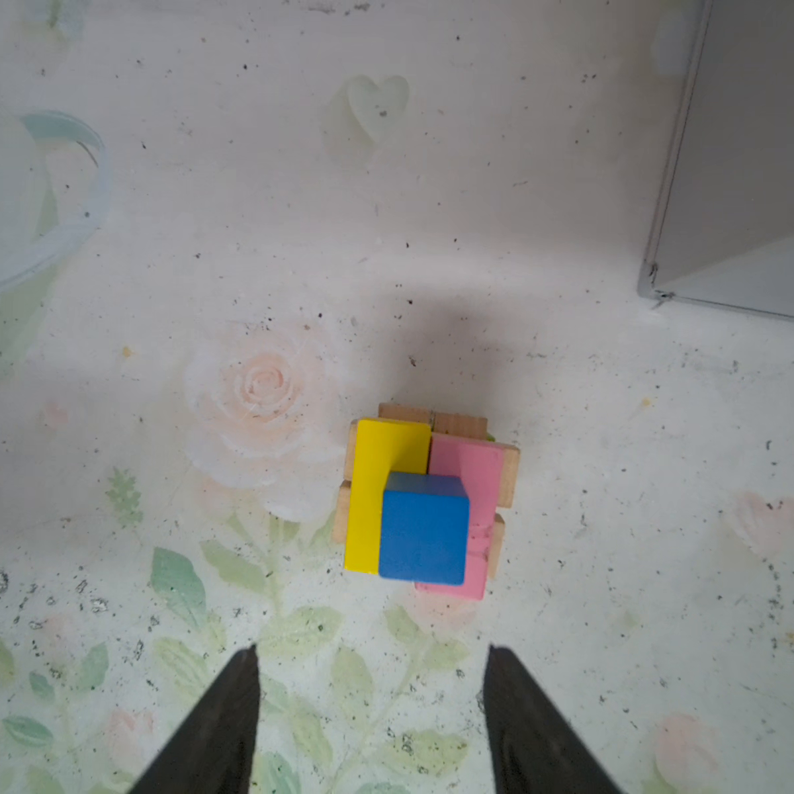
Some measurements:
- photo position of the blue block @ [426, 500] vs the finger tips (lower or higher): higher
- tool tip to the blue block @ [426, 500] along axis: 6.0cm
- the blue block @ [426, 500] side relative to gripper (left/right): right
